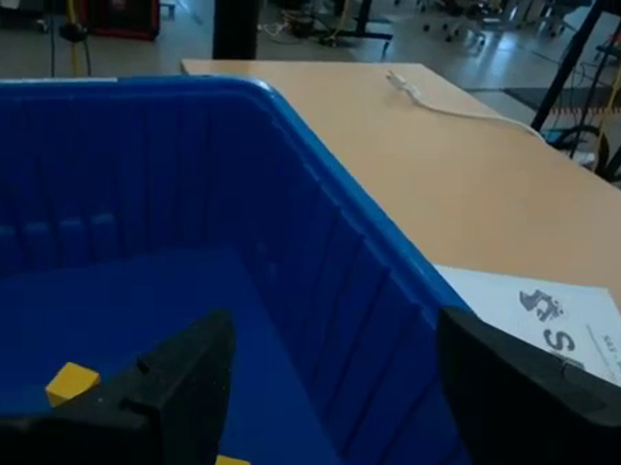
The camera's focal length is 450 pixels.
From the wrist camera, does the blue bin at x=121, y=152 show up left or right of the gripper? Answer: left
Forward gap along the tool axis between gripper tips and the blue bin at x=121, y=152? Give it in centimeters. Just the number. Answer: 34.5
